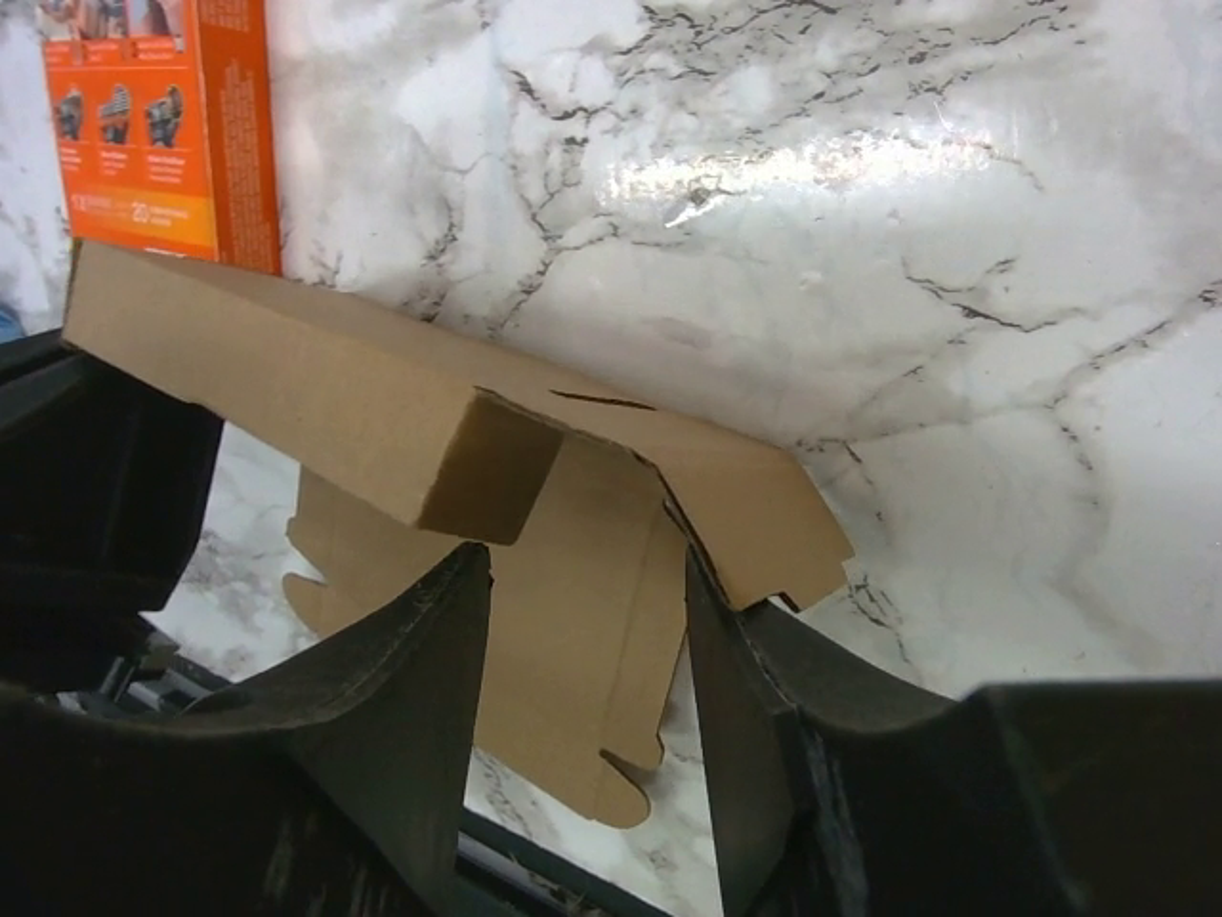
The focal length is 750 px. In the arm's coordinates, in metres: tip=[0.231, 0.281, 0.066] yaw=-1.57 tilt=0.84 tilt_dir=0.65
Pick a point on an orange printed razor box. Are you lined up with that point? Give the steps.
Orange printed razor box: at (159, 81)
Where the gripper would land if it went straight down: (705, 499)
Offset right in the image ≈ -0.176 m
Offset up in the image ≈ 0.118 m
Image right, in the arm's axes = (cos(yaw), sin(yaw)) = (cos(-1.57), sin(-1.57)) = (0.001, -1.000)
Image up, in the arm's axes = (-sin(yaw), cos(yaw)) = (1.000, 0.001)
Move = offset right · image right + offset up · image up = -0.176 · (0.001, -1.000) + 0.118 · (1.000, 0.001) = (0.118, 0.176) m
Target = tip + move = (0.231, 0.281) + (0.118, 0.176) = (0.349, 0.457) m
Distance to move = √(0.118² + 0.176²) = 0.212 m
Lined up (within 0.02 m)? 0.212 ≥ 0.02, so no
